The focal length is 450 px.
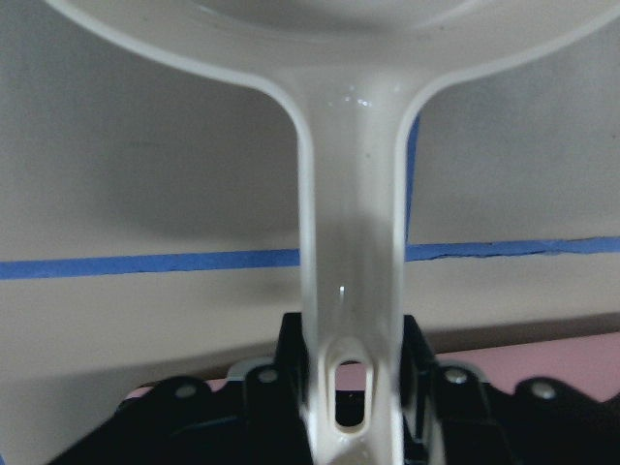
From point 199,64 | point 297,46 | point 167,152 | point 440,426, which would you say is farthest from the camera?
point 167,152

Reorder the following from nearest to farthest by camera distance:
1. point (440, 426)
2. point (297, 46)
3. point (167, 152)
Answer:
point (440, 426)
point (297, 46)
point (167, 152)

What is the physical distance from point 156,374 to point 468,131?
190mm

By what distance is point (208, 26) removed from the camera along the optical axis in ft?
0.524

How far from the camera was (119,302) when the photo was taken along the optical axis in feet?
0.689

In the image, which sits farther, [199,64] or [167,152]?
[167,152]

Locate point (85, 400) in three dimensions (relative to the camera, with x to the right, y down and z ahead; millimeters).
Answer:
(-117, 86, 228)

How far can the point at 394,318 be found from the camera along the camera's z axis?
0.137 meters

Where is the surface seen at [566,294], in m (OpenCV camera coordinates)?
(0.131, 0.032, 0.232)

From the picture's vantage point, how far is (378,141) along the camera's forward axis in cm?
13.8

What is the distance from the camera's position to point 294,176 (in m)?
0.195

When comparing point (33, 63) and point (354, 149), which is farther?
point (33, 63)

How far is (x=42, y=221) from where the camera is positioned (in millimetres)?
192

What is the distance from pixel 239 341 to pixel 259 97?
0.387 ft

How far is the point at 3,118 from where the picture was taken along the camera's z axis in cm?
17.4

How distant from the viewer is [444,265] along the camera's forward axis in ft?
0.718

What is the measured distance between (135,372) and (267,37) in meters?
0.171

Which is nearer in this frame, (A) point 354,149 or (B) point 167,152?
(A) point 354,149

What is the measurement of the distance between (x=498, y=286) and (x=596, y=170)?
7.0 cm

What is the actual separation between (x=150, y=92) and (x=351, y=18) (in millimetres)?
82

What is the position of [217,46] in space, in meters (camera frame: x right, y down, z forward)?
(-0.033, -0.062, 0.151)

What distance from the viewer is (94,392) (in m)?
0.227

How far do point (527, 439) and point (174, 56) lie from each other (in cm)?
13.6
